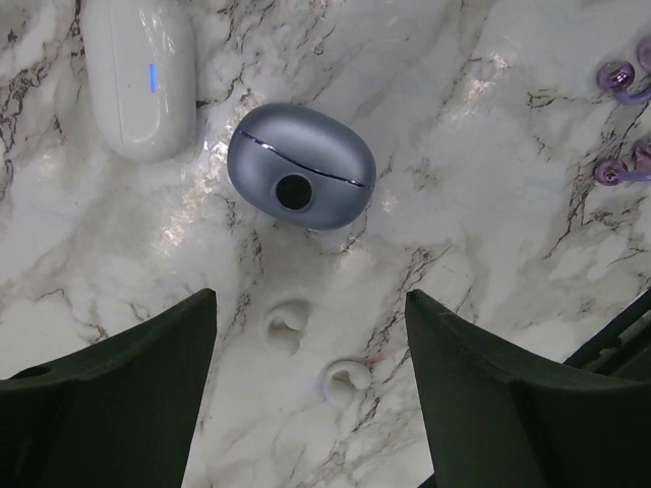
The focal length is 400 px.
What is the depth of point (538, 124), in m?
0.183
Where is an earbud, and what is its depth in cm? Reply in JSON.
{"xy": [615, 76], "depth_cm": 16.8}
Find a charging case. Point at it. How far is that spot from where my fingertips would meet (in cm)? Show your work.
Where the fingertips would meet: at (311, 299), depth ≈ 14.9 cm
Charging case: at (138, 41), depth ≈ 14.4 cm
Ahead = object depth - fingertip depth = 14.4 - 14.9 = -0.5 cm
Right of the fingertips ≈ -6.3 cm
Down from the fingertips ≈ -9.5 cm
Total distance = sqrt(ahead^2 + right^2 + down^2) = sqrt((-0.5)^2 + (-6.3)^2 + (-9.5)^2) = 11.4 cm
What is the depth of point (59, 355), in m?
0.218
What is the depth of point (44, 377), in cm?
7.0
